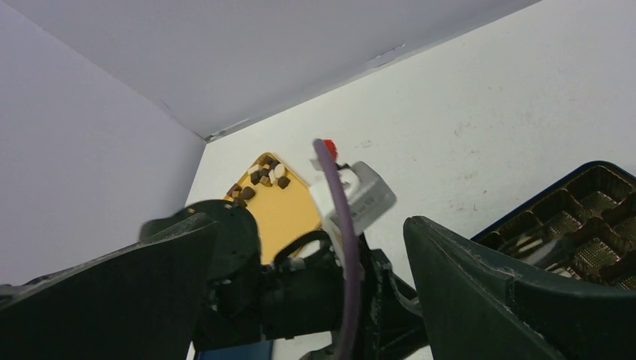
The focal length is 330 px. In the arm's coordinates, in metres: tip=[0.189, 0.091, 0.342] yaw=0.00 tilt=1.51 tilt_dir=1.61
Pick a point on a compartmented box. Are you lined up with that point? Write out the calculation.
Compartmented box: pixel (581, 210)
Going straight down, the gripper lands at: (480, 335)
Gap right in the image ~ 0.145 m
Gap up in the image ~ 0.108 m
Image right, in the arm's axes = (cos(yaw), sin(yaw)) = (cos(0.00), sin(0.00)) = (1.000, 0.000)
Image up, in the arm's axes = (-sin(yaw), cos(yaw)) = (0.000, 1.000)
Move = gap right * image right + gap up * image up = 0.145 * (1.000, 0.000) + 0.108 * (0.000, 1.000) = (0.145, 0.108) m
New position = tip + move = (0.189, 0.091) + (0.145, 0.108) = (0.334, 0.199) m
Length of the move = sqrt(0.145**2 + 0.108**2) = 0.181 m
Lined up (within 0.02 m)? 0.181 >= 0.02, so no
